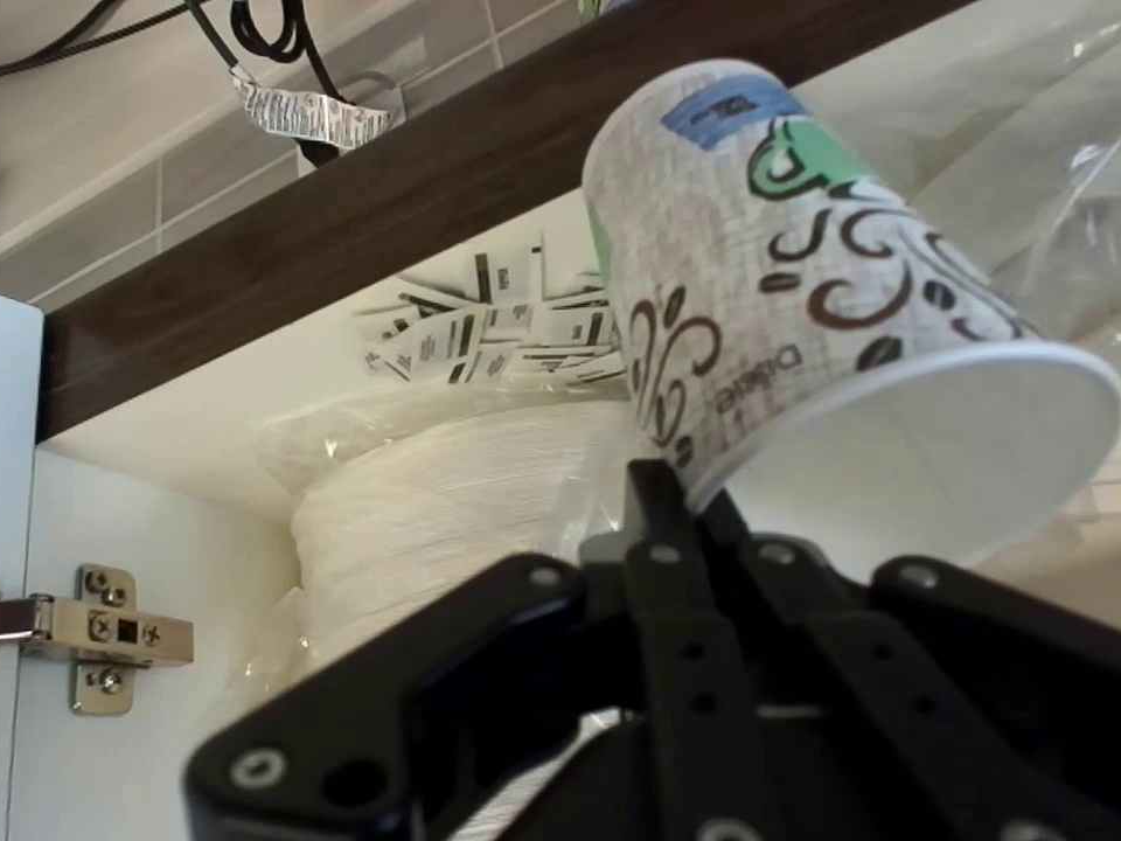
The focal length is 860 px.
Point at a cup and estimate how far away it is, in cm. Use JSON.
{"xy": [835, 395], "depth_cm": 13.1}
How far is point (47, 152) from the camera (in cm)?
97.2
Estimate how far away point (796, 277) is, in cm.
14.6
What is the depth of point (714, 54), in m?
0.237
